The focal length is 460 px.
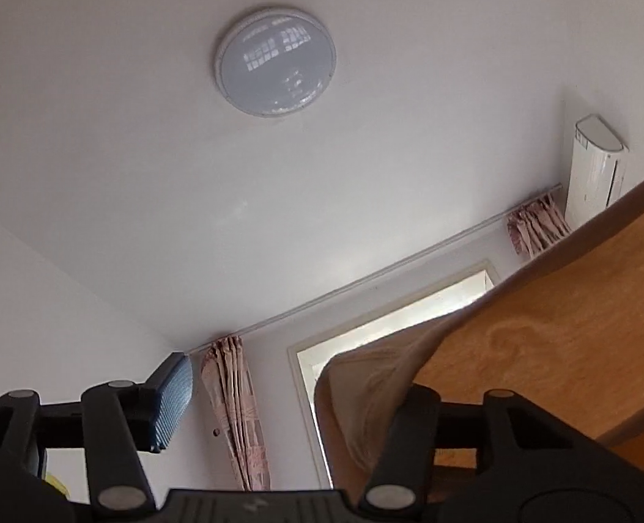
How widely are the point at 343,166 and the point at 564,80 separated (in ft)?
4.491

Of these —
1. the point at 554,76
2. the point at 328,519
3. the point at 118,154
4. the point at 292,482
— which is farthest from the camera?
the point at 292,482

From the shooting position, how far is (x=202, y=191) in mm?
2105

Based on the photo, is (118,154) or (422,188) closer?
(118,154)

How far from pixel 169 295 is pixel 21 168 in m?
1.226

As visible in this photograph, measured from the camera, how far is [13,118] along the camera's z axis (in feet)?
4.810

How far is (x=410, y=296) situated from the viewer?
299.0 centimetres

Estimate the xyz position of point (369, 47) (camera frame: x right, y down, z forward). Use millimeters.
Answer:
(221, -889, 1763)

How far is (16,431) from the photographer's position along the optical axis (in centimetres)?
7.0

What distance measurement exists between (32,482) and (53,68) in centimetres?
181.4

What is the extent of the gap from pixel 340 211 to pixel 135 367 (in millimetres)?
1483

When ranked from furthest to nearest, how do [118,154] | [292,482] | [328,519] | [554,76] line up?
1. [292,482]
2. [554,76]
3. [118,154]
4. [328,519]

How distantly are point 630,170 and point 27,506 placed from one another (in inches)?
101.14

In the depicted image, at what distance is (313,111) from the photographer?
1.939 meters

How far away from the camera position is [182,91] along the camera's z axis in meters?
1.679

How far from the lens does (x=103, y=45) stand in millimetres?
1413

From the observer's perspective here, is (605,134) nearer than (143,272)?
Yes

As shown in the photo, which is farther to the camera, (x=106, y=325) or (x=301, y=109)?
(x=106, y=325)

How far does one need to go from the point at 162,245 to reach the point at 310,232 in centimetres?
81.5

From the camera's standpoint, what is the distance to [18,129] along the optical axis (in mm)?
1515

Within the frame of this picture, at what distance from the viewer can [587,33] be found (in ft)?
5.892

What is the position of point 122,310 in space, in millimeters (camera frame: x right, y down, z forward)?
(-1219, 303, 2604)

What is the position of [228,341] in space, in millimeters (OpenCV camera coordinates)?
(-639, 553, 3078)
